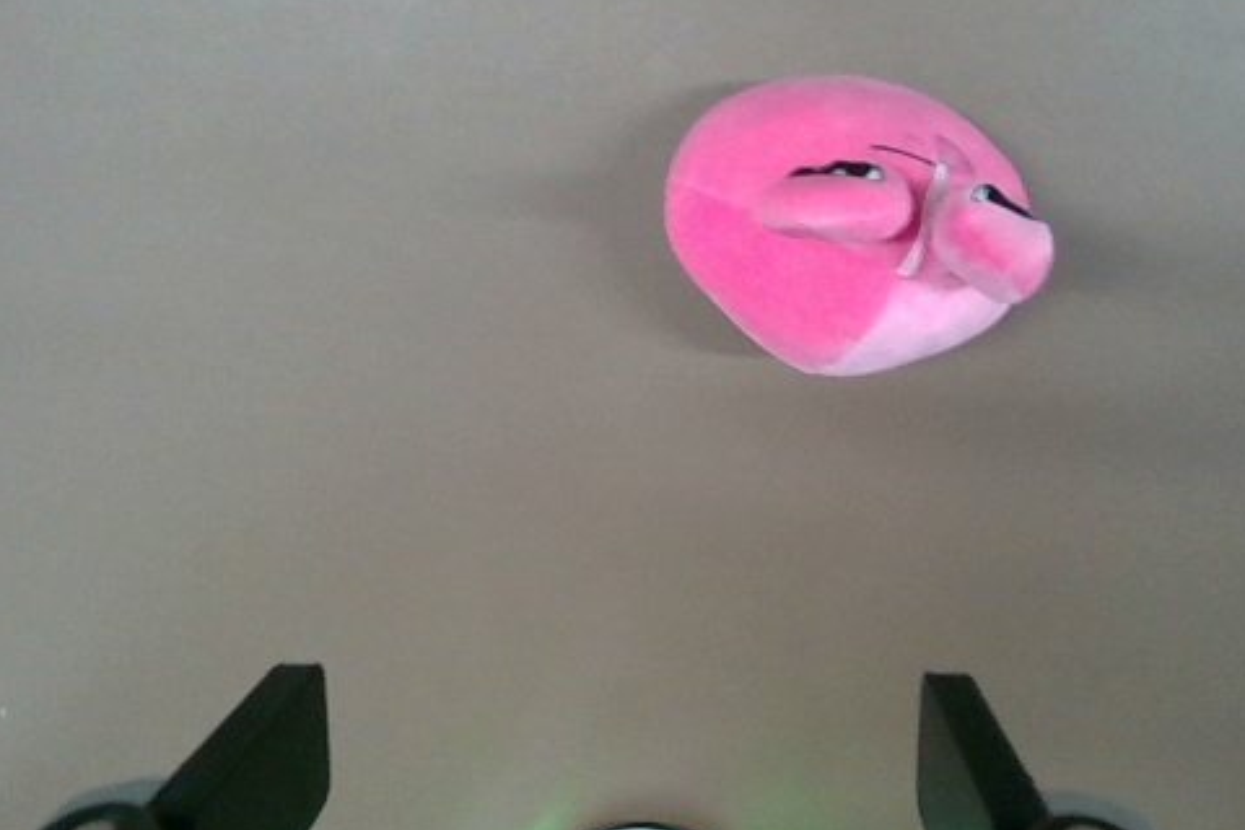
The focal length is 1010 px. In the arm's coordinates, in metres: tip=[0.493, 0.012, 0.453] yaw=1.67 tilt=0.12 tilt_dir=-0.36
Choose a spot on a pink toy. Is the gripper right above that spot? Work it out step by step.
Pink toy: at (854, 226)
Spot straight below the gripper: (709, 317)
Error right in the picture ≈ 0.063 m
Error up in the picture ≈ 0.064 m
Picture right, in the arm's axes = (cos(yaw), sin(yaw)) = (cos(1.67), sin(1.67)) = (-0.099, 0.995)
Picture up, in the arm's axes = (-sin(yaw), cos(yaw)) = (-0.995, -0.099)
Move = error right × picture right + error up × picture up = 0.063 × (-0.099, 0.995) + 0.064 × (-0.995, -0.099) = (-0.070, 0.056) m
New position = tip + move = (0.493, 0.012) + (-0.070, 0.056) = (0.423, 0.068) m
Length of the move = √((-0.070)² + 0.056²) = 0.090 m
Lined up (within 0.02 m)? 0.090 ≥ 0.02, so no
